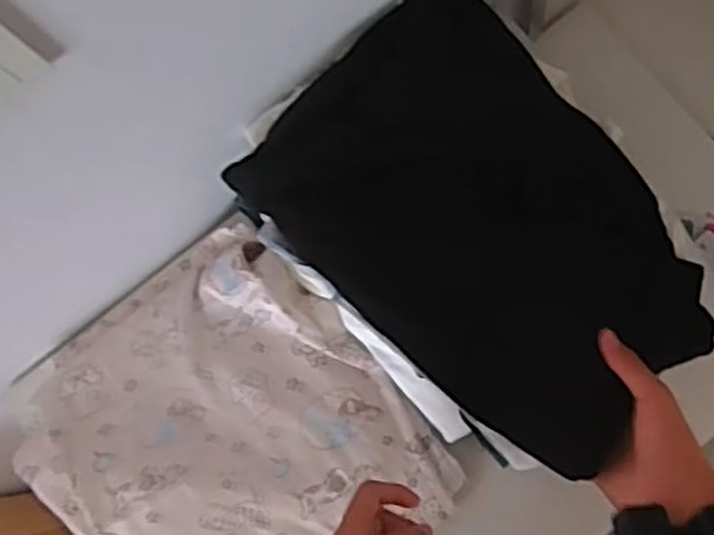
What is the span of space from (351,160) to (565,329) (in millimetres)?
221

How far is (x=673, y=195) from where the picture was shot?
28.45 inches

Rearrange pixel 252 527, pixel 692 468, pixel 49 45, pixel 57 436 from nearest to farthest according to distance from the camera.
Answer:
pixel 49 45, pixel 692 468, pixel 252 527, pixel 57 436

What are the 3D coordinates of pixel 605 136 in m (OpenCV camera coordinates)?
(0.212, -0.112, 0.657)

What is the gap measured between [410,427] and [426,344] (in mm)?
103

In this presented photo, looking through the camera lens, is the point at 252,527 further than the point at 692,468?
Yes

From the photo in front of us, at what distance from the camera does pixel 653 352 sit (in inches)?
24.34

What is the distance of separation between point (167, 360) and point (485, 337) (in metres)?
0.293

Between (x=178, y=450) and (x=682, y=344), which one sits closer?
(x=682, y=344)

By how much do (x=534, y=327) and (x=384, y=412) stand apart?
0.520ft

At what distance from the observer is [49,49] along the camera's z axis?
1.522 ft

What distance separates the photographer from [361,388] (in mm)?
719

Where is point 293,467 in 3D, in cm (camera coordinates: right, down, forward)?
(-5.0, 16.7, 69.8)

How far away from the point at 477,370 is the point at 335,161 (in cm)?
20.2

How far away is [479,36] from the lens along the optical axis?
2.154 ft

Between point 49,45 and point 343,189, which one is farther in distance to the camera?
point 343,189

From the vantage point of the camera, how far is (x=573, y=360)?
2.067 ft

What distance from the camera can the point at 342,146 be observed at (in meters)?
0.650

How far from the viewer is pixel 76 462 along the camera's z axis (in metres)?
0.752

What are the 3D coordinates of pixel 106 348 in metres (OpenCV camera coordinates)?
(-0.220, 0.073, 0.778)

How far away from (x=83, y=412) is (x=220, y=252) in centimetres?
18.1

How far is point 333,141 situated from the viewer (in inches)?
25.61

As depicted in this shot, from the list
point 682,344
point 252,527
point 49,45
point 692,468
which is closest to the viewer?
point 49,45
